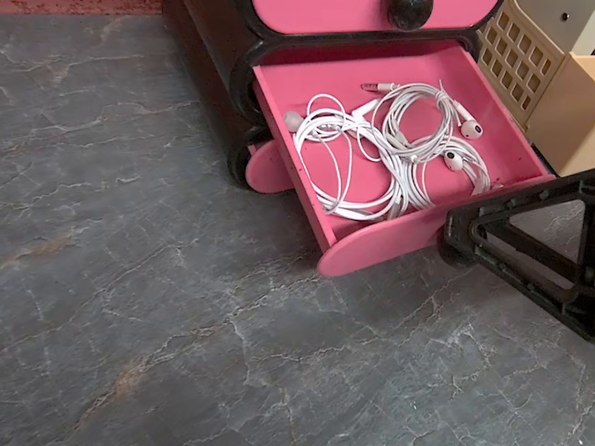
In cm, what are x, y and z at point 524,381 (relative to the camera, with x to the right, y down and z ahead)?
(15.6, 10.2, 29.6)

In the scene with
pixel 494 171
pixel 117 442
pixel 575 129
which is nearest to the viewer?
pixel 117 442

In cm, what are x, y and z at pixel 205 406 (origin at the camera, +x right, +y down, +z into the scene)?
(-4.8, 9.4, 27.1)

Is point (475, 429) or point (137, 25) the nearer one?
point (475, 429)

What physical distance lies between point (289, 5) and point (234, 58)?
55 mm

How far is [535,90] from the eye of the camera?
444 mm

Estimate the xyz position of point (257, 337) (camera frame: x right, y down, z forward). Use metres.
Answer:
(-0.022, 0.066, 0.298)

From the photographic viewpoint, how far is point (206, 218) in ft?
1.147

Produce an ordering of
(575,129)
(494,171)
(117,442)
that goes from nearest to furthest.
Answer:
(117,442)
(494,171)
(575,129)

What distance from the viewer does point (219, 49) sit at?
0.320m

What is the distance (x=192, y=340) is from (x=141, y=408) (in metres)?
0.042

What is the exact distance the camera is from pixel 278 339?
0.298 m

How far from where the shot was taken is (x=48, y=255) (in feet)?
1.046

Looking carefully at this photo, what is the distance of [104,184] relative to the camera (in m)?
0.359

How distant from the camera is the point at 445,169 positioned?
0.323 meters

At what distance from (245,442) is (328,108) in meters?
0.198

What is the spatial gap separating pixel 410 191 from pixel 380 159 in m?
0.029

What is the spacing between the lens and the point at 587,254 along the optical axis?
0.166 meters

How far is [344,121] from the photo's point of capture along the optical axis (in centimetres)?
31.3

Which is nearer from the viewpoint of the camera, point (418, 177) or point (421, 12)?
point (421, 12)

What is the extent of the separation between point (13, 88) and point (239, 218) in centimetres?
20.3

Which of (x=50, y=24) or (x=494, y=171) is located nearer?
(x=494, y=171)

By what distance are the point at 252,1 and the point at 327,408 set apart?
8.44 inches
